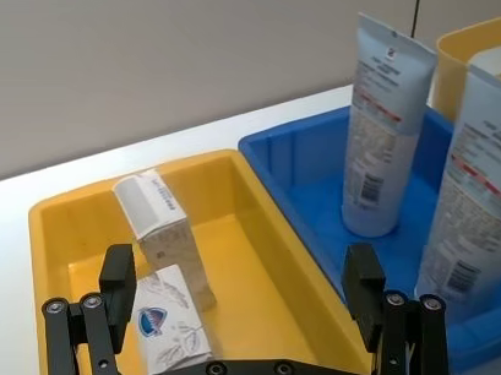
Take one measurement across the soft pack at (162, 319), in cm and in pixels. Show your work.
Actual size: about 3.2 cm
Endpoints: (136, 327), (195, 311)
Apparent size = sqrt((195 - 136)^2 + (327 - 311)^2) = 61 px
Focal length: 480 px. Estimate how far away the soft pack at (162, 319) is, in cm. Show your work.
Depth = focal length * actual size / apparent size = 480 * 3.2 / 61 = 25.2 cm
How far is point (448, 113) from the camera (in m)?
0.458
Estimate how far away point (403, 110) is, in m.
0.335
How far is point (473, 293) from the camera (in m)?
0.318
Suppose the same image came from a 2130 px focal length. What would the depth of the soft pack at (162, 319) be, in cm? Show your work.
Depth = focal length * actual size / apparent size = 2130 * 3.2 / 61 = 111.7 cm
